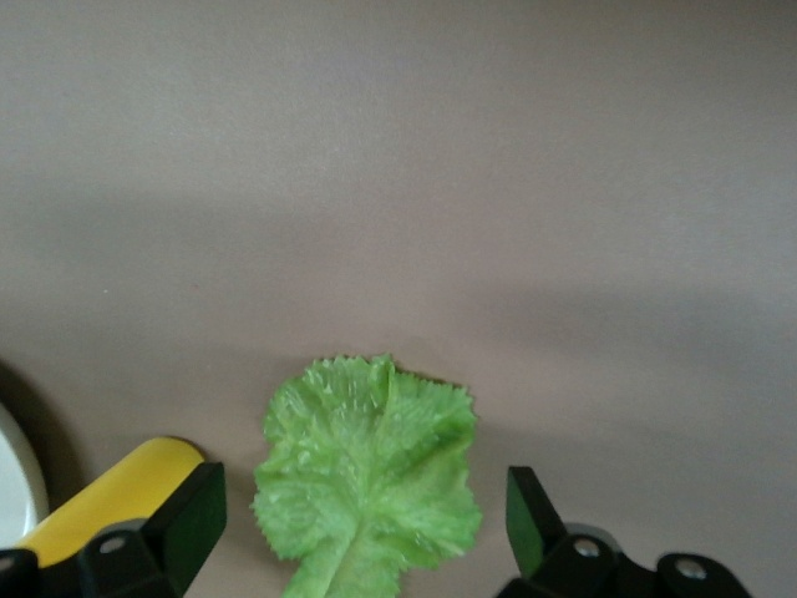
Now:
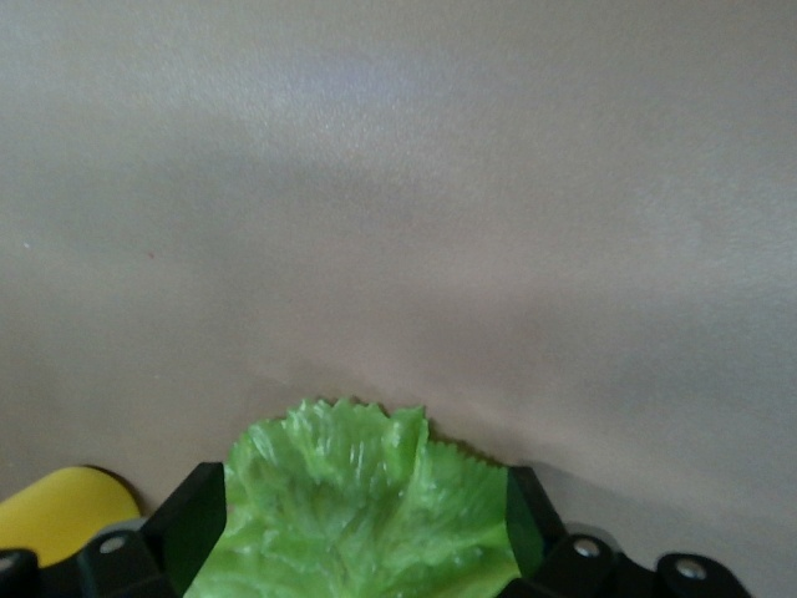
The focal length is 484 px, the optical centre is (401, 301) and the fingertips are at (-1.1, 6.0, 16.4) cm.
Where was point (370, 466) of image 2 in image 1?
[362, 396]
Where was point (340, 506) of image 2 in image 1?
[347, 424]
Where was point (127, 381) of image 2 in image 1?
[187, 372]
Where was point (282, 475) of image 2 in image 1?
[306, 411]
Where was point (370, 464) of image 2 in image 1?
[362, 394]
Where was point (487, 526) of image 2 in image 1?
[438, 420]
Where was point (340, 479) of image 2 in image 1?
[344, 407]
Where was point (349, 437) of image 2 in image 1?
[346, 380]
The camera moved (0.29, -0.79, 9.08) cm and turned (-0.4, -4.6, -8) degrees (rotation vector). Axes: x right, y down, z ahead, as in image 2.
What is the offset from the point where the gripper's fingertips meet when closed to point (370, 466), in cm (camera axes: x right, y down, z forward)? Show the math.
Same point in image 1: (362, 396)
Lens distortion: small
Corrected for the turn = (362, 396) rotated by (0.4, 4.6, 8) degrees = (388, 388)
Shift in y = 388 - 466 = -78 px
Pixels from centre = 388 - 301 = 87 px
Depth = (focal length * move down - pixels from centre * move ahead) / shift = (484 * (-0.79) - 87 * 9.08) / (-78) = (-382.36 - 789.96) / (-78) = -1172.32 / (-78) = 15.0 cm
Right of the camera = (x - centre x) * depth / focal length = (370 - 401) * 15.0 / 484 = -1.0 cm
Down from the camera = (y - centre y) * depth / focal length = (466 - 301) * 15.0 / 484 = 5.1 cm
Offset = (right, down, depth) - fingertips = (-1.0, 5.1, 15.0) - (-1.1, 6.0, 16.4) = (0.1, -0.9, -1.4) cm
Would the fingertips close on that exact spot? yes
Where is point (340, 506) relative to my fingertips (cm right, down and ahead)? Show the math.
Same point in image 1: (347, 424)
Lens distortion: small
Corrected for the turn = (347, 424) rotated by (0.4, 4.6, 8) degrees = (370, 414)
Shift in y = 414 - 506 = -92 px
Pixels from centre = 414 - 301 = 113 px
Depth = (focal length * move down - pixels from centre * move ahead) / shift = (484 * (-0.79) - 113 * 9.08) / (-92) = (-382.36 - 1026.04) / (-92) = -1408.4 / (-92) = 15.3 cm
Right of the camera = (x - centre x) * depth / focal length = (340 - 401) * 15.3 / 484 = -1.9 cm
Down from the camera = (y - centre y) * depth / focal length = (506 - 301) * 15.3 / 484 = 6.5 cm
Offset = (right, down, depth) - fingertips = (-1.9, 6.5, 15.3) - (-1.1, 6.0, 16.4) = (-0.8, 0.5, -1.1) cm
Would the fingertips close on that exact spot? yes
